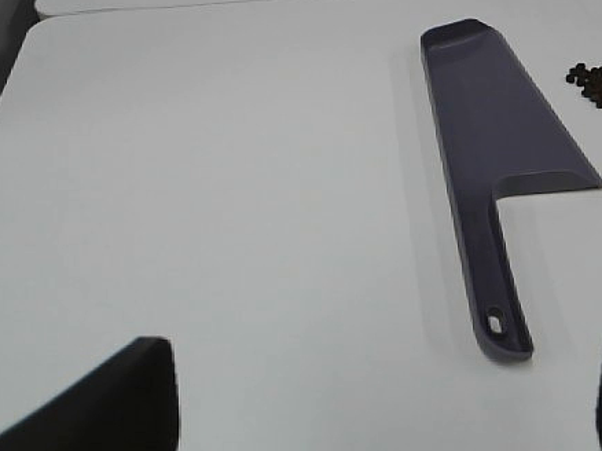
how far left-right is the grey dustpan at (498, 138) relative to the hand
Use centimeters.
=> 9.6 cm to the right
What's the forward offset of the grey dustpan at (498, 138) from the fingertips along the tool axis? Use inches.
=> 16.6 in
